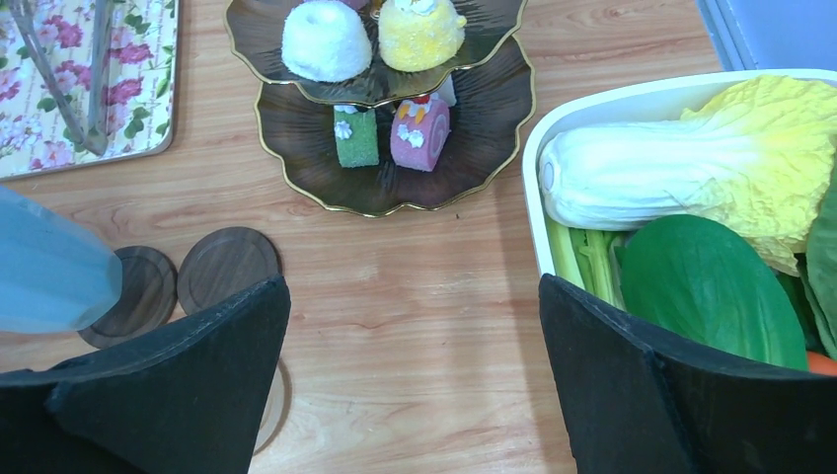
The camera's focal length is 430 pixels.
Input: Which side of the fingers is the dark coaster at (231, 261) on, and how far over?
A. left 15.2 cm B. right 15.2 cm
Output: A
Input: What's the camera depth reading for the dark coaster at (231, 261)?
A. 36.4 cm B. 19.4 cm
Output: A
